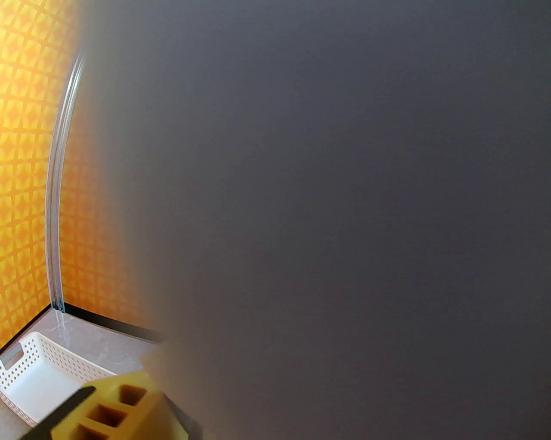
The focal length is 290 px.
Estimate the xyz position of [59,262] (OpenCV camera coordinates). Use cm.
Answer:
(-65.2, 9.9, 66.2)

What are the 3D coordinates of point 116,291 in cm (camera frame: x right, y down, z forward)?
(-45.6, 17.6, 70.5)

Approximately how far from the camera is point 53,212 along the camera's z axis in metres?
0.615

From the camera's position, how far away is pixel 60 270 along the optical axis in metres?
0.676

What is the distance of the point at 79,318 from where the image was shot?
706mm

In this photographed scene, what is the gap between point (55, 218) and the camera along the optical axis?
62.5 cm

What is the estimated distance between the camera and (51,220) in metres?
0.617

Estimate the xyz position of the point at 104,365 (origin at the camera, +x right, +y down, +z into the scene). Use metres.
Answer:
(-0.408, 0.320, 0.524)

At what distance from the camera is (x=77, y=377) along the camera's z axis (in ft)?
1.415

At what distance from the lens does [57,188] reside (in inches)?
23.85

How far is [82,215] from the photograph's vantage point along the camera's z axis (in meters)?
0.648

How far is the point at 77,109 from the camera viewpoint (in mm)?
576
